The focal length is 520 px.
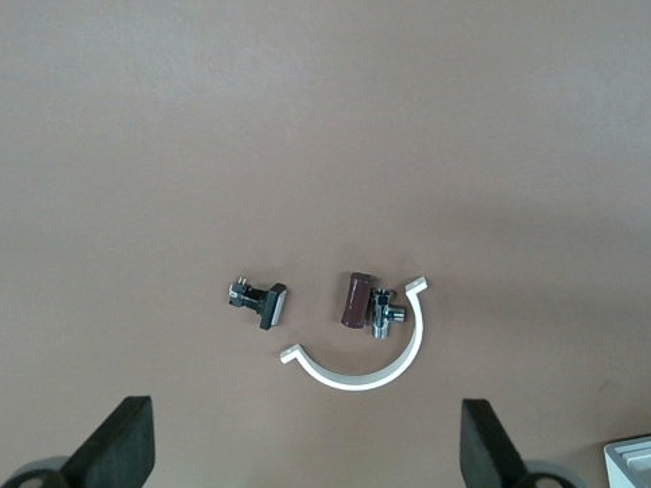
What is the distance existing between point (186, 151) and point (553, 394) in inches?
21.13

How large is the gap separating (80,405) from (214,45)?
1.582 ft

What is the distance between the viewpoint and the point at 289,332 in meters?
0.648

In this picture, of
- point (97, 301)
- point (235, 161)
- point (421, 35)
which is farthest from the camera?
point (97, 301)

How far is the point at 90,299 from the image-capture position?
651mm

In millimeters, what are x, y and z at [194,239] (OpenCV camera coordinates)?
(-155, -6, 628)

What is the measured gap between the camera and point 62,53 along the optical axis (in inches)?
23.08

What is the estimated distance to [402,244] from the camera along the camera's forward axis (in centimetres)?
61.6

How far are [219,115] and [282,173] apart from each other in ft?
0.318

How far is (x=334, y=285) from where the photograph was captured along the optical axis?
2.072 ft

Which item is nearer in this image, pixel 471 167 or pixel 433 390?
pixel 471 167

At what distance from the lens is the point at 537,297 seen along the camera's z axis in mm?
623

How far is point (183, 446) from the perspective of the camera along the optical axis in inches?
27.19

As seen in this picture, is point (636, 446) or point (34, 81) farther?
point (636, 446)

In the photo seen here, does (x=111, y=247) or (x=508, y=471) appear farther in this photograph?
(x=111, y=247)

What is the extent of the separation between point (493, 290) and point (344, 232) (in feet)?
0.634

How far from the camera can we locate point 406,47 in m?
0.567

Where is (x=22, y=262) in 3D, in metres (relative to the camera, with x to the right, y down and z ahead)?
(-0.370, 0.022, 0.644)

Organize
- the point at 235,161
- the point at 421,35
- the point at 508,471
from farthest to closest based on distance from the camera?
the point at 235,161
the point at 421,35
the point at 508,471

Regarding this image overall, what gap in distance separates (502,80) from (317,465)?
0.528 metres

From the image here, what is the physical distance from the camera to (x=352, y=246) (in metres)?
0.620

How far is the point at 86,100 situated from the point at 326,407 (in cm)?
46.8

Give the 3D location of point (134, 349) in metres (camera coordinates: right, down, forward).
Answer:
(-0.240, 0.132, 0.663)
